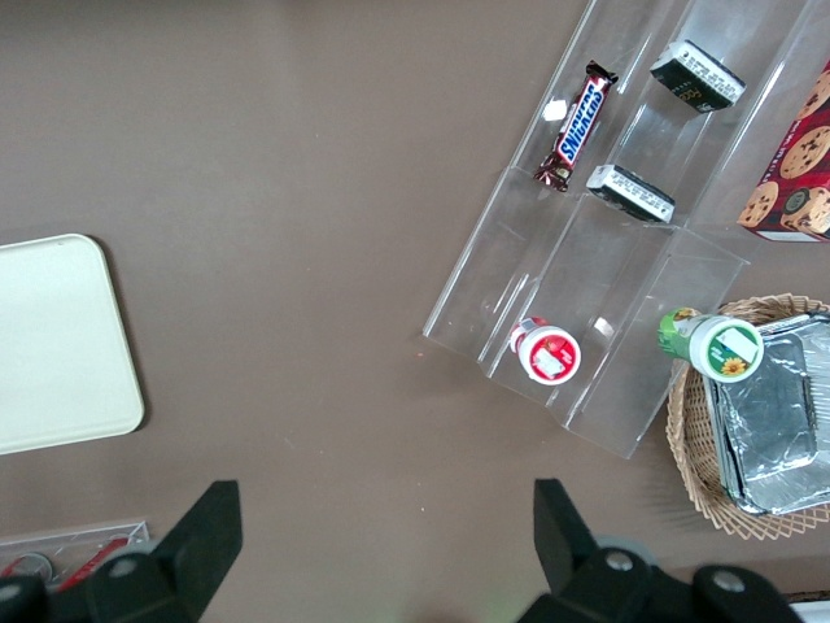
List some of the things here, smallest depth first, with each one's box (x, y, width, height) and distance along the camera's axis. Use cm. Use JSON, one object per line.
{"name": "green white plastic jar", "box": [658, 308, 106, 75], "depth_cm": 40.6}
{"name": "red white plastic jar", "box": [510, 317, 71, 68], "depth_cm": 41.8}
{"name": "chocolate bar", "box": [586, 165, 88, 58], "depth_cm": 47.3}
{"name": "chocolate bar", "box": [534, 61, 83, 131], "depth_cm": 53.1}
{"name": "clear plastic tray", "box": [424, 0, 406, 457], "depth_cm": 61.1}

